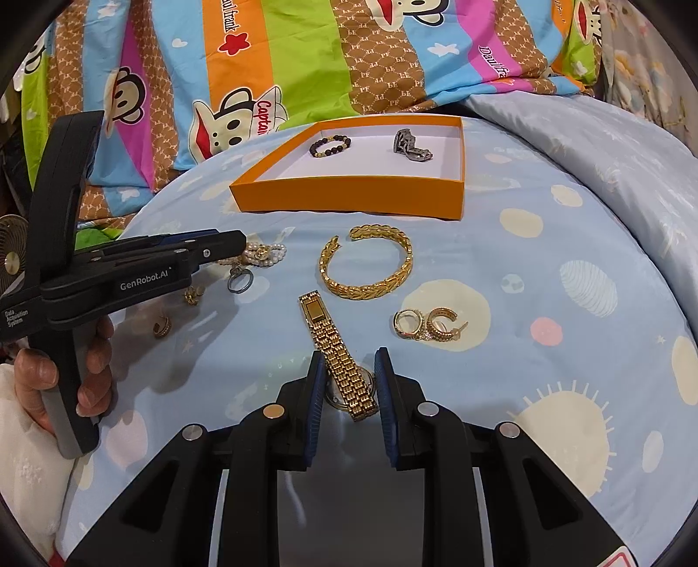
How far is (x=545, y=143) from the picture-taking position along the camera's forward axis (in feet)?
0.747

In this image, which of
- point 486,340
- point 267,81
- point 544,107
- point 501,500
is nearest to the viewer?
point 501,500

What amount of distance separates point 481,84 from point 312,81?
333mm

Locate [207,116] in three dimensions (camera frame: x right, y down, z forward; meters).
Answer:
(-0.284, -0.352, 0.394)

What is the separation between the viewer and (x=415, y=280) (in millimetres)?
152

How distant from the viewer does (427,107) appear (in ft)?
1.268

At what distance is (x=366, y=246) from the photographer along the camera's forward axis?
0.580 ft

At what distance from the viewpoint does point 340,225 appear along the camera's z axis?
0.197 m

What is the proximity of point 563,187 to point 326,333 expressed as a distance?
26.4cm

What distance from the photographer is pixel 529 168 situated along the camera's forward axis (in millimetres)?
221

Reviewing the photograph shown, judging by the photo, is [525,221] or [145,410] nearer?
[145,410]

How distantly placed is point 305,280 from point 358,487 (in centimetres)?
12.2

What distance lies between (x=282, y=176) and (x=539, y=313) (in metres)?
0.290

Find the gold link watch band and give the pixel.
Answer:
[345, 367]

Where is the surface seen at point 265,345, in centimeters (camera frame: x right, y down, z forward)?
(-4.7, 2.9, 14.3)

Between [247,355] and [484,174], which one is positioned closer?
[247,355]

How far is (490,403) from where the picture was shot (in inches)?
3.96

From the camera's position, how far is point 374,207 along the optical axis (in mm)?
195
